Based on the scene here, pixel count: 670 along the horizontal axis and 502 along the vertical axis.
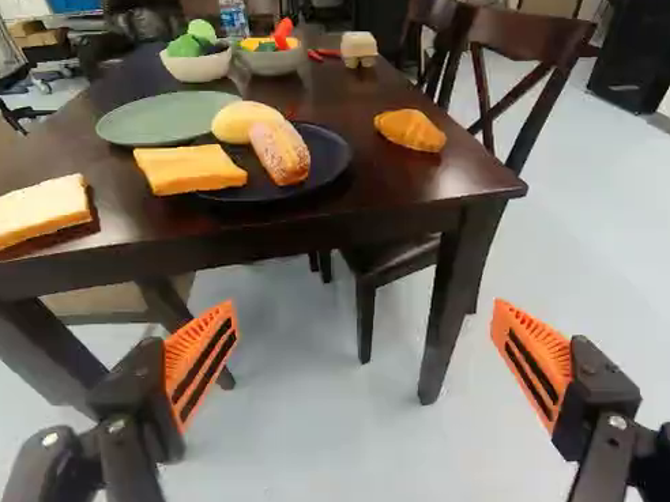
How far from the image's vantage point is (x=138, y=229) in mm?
401

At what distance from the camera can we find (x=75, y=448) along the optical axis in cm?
11.2

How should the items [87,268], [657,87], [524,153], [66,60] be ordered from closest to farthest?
[87,268] → [524,153] → [657,87] → [66,60]

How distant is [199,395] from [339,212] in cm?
28.7

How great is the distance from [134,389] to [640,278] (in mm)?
1634

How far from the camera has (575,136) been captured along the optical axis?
80.56 inches

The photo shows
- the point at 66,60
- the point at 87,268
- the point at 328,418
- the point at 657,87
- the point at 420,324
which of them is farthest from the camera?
the point at 66,60

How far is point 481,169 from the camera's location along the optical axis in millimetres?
457

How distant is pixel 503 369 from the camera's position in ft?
3.163

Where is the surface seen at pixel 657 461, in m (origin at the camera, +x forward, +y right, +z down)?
(0.092, 0.101, 0.067)

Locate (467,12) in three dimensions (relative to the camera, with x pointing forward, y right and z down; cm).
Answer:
(80.4, 34.8, -62.7)

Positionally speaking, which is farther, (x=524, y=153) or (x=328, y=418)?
(x=328, y=418)

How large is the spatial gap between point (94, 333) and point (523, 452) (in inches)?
53.27

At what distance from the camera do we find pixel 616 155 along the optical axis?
72.29 inches

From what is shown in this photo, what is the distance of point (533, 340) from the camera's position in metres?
0.135

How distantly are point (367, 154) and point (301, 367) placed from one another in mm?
741

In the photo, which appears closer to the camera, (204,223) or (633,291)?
(204,223)

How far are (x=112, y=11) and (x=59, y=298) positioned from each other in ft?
9.905

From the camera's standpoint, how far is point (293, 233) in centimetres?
41.3

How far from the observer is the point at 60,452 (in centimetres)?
10.7

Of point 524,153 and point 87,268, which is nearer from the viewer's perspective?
point 87,268

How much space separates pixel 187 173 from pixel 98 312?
0.499 meters

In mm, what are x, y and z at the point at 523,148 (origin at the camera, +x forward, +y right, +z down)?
(699, 430, -234)
